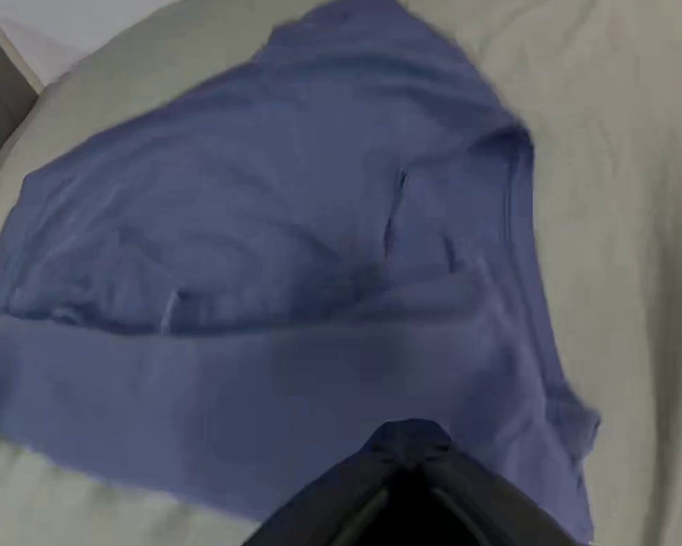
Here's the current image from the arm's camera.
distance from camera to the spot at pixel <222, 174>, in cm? 30.4
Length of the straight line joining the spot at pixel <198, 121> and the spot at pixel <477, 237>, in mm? 299
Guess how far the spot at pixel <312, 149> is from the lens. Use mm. 282
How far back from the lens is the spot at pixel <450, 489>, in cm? 6.9
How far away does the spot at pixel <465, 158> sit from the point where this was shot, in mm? 226
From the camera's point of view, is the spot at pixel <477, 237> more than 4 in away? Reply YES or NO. YES.
